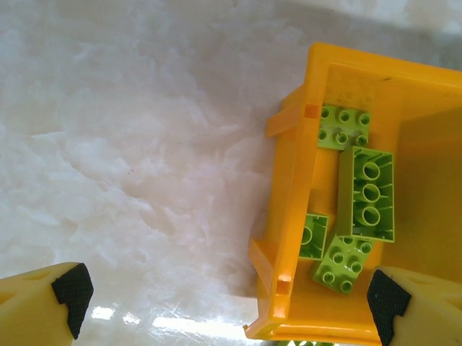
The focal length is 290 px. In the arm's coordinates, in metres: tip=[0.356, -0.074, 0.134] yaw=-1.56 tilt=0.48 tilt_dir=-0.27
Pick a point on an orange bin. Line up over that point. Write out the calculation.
Orange bin: pixel (413, 100)
Where the gripper would land: (204, 221)
Gap right in the picture ~ 0.124 m
Gap up in the picture ~ 0.082 m
Picture right, in the arm's axes = (cos(yaw), sin(yaw)) = (cos(-1.56), sin(-1.56)) = (0.011, -1.000)
Picture up, in the arm's axes = (-sin(yaw), cos(yaw)) = (1.000, 0.011)
Move = gap right * picture right + gap up * picture up = 0.124 * (0.011, -1.000) + 0.082 * (1.000, 0.011) = (0.083, -0.123) m
New position = tip + move = (0.356, -0.074) + (0.083, -0.123) = (0.439, -0.197) m
Length of the move = sqrt(0.083**2 + (-0.123)**2) = 0.148 m
Lined up before moving (within 0.02 m)? 0.148 >= 0.02, so no
